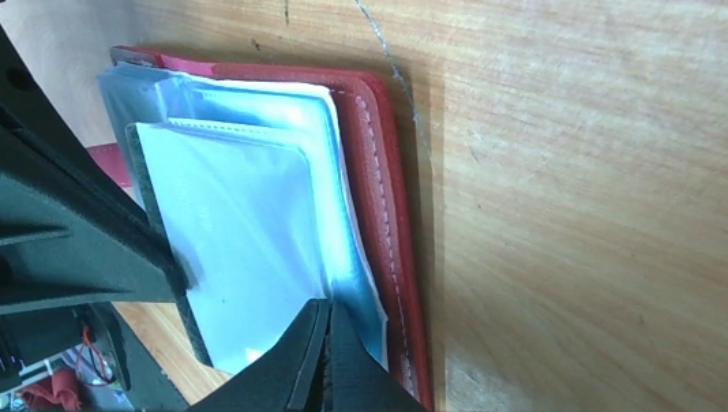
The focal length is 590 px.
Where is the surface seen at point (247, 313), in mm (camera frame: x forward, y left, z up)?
(171, 35, -32)

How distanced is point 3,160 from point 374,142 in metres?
0.112

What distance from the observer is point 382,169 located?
0.379ft

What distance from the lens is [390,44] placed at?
0.367ft

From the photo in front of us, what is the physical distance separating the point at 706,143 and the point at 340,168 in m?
0.065

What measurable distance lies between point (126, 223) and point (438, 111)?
10.5 cm

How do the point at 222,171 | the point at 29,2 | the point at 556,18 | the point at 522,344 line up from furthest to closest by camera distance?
the point at 29,2 → the point at 222,171 → the point at 522,344 → the point at 556,18

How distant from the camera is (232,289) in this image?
0.170 m

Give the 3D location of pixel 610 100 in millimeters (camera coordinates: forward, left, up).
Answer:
(82, -34, 14)

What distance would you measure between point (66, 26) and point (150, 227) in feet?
0.547

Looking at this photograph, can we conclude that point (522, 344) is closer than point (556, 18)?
No

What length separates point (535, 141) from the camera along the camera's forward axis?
9.3 centimetres

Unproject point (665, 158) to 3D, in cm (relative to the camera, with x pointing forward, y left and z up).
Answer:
(7.8, -4.0, 0.6)

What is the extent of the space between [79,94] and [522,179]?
278mm

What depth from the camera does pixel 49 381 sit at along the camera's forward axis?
30.93 inches

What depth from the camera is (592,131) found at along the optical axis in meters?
0.085

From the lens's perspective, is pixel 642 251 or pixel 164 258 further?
pixel 164 258

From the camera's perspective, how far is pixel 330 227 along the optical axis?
0.424ft

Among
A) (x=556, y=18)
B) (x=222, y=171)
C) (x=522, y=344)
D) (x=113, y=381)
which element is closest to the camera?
(x=556, y=18)

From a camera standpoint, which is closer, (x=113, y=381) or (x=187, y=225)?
(x=187, y=225)

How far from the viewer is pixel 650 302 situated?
0.281 feet

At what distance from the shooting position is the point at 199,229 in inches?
6.53
